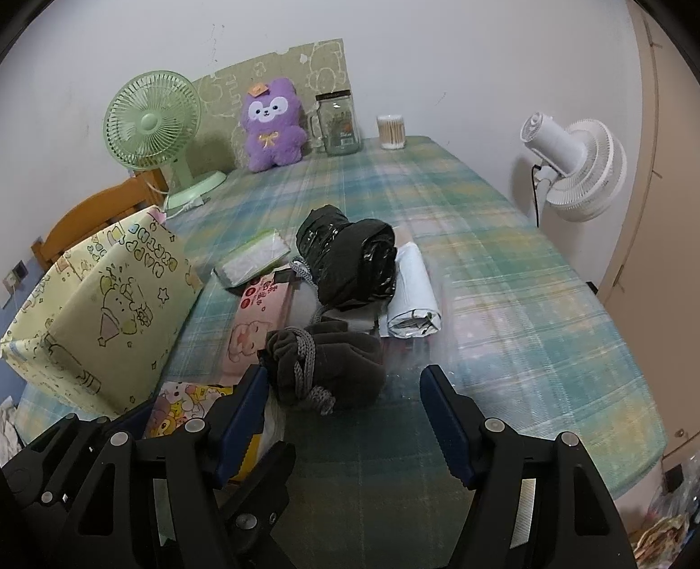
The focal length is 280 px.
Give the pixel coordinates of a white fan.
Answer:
(576, 164)

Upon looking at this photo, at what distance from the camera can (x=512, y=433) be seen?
0.210 feet

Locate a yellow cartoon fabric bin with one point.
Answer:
(103,313)

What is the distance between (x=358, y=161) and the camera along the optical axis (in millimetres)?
484

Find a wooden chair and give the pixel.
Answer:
[98,209]

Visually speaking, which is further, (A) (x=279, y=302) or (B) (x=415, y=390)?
(A) (x=279, y=302)

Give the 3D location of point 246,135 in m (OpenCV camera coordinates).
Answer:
(-0.261, -0.384, 0.602)

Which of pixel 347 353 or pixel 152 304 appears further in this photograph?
pixel 152 304

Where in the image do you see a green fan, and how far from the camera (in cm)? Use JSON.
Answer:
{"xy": [152, 123], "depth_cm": 36.7}

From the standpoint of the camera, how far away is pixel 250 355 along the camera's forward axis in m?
0.156

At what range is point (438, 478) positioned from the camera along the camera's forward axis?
10.4 centimetres

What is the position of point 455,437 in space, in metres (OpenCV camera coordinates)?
(0.033, 0.046, 0.072)

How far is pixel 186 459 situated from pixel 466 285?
202mm

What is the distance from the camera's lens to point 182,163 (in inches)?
20.78

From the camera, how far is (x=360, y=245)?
0.441 ft

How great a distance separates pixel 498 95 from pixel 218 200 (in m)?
0.725

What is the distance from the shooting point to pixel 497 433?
0.213 ft

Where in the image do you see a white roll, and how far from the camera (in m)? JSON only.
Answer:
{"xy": [414, 295], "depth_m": 0.145}

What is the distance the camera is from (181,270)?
218 millimetres

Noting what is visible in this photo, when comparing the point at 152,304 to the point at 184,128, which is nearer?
the point at 152,304

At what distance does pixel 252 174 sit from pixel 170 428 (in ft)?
1.877

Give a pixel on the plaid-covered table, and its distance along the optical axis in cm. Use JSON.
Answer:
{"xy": [504, 281], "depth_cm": 19.6}

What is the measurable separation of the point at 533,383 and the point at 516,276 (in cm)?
9.7
